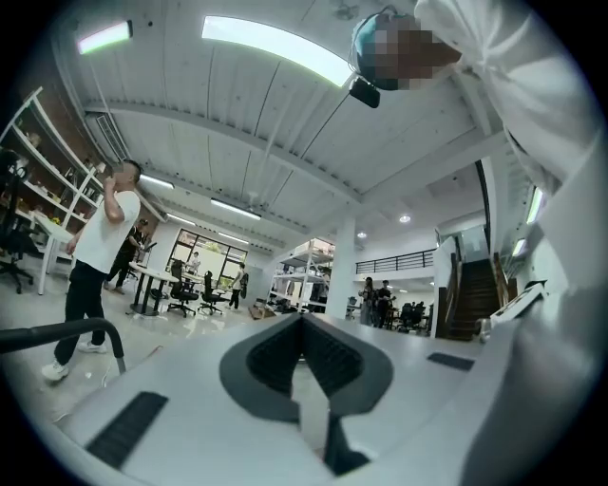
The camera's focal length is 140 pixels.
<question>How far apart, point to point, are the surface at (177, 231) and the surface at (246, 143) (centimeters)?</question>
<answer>About 434.1 cm</answer>
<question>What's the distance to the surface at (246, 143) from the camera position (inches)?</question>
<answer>About 53.8 in</answer>
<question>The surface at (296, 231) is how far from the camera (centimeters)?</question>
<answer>About 341.3 cm</answer>
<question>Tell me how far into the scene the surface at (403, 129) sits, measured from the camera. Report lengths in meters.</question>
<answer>About 1.030 m</answer>
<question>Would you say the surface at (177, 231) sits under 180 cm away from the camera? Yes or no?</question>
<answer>No</answer>
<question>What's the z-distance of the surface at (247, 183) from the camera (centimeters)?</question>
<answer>About 232.0 cm</answer>
